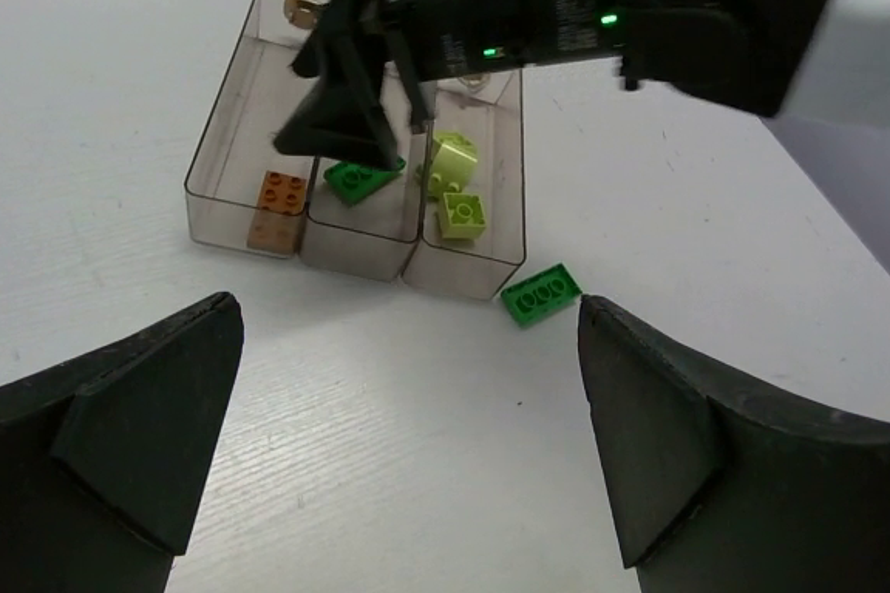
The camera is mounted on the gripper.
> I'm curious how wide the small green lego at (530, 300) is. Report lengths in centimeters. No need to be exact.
3 centimeters.
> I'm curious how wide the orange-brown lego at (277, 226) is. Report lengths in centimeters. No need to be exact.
3 centimeters.
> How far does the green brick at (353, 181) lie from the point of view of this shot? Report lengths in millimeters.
488 millimeters.
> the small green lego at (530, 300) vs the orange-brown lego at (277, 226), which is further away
The small green lego.
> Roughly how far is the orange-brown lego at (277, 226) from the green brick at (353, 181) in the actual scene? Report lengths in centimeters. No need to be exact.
10 centimeters.
